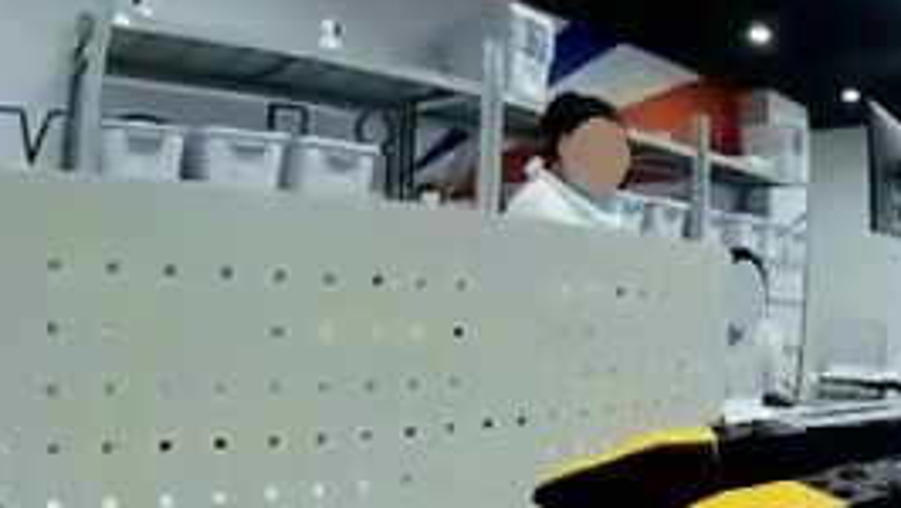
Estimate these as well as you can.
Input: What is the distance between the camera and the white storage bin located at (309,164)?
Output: 237.4 centimeters
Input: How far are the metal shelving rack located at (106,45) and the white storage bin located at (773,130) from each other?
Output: 440.5 centimeters
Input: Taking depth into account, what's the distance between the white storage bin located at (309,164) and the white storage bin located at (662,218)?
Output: 193.3 centimeters
